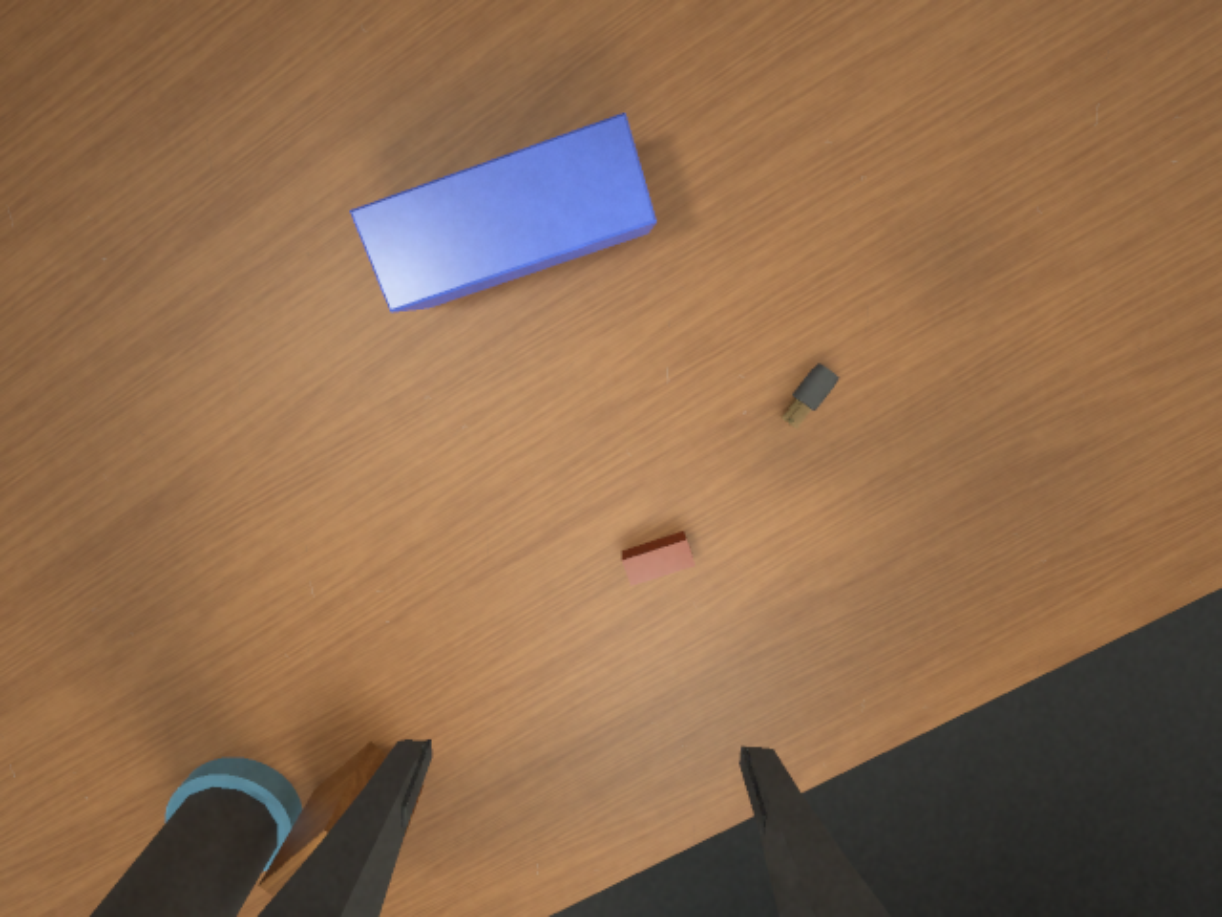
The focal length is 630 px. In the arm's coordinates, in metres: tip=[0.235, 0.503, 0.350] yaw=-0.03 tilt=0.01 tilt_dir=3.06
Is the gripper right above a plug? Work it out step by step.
Plug: pixel (810, 394)
Going straight down, the gripper lands at: (601, 444)
Error right in the image ≈ 0.125 m
Error up in the image ≈ 0.040 m
Image right, in the arm's axes = (cos(yaw), sin(yaw)) = (cos(-0.03), sin(-0.03)) = (1.000, -0.030)
Image up, in the arm's axes = (-sin(yaw), cos(yaw)) = (0.030, 1.000)
Move = error right · image right + error up · image up = 0.125 · (1.000, -0.030) + 0.040 · (0.030, 1.000) = (0.126, 0.036) m
Goal = tip + move = (0.235, 0.503) + (0.126, 0.036) = (0.361, 0.539) m
Length of the move = √(0.126² + 0.036²) = 0.131 m
Lined up (within 0.02 m)? 0.131 ≥ 0.02, so no
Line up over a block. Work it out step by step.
Block: pixel (657, 558)
Going straight down, the gripper lands at: (601, 444)
Error right in the image ≈ 0.039 m
Error up in the image ≈ -0.069 m
Image right, in the arm's axes = (cos(yaw), sin(yaw)) = (cos(-0.03), sin(-0.03)) = (1.000, -0.030)
Image up, in the arm's axes = (-sin(yaw), cos(yaw)) = (0.030, 1.000)
Move = error right · image right + error up · image up = 0.039 · (1.000, -0.030) + (-0.069) · (0.030, 1.000) = (0.037, -0.070) m
Goal = tip + move = (0.235, 0.503) + (0.037, -0.070) = (0.272, 0.433) m
Length of the move = √(0.037² + (-0.070)²) = 0.079 m
Lined up before the move (within 0.02 m)? 0.079 ≥ 0.02, so no
